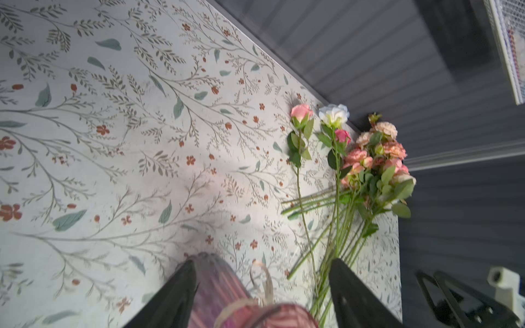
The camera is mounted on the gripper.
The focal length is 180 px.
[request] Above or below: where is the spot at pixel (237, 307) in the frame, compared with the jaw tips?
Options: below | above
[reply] below
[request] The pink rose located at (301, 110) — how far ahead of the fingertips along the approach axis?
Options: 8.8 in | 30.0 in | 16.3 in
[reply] 16.3 in
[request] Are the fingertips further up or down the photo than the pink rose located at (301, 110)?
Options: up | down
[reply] down
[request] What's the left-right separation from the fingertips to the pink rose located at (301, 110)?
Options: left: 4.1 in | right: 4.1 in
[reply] right: 4.1 in
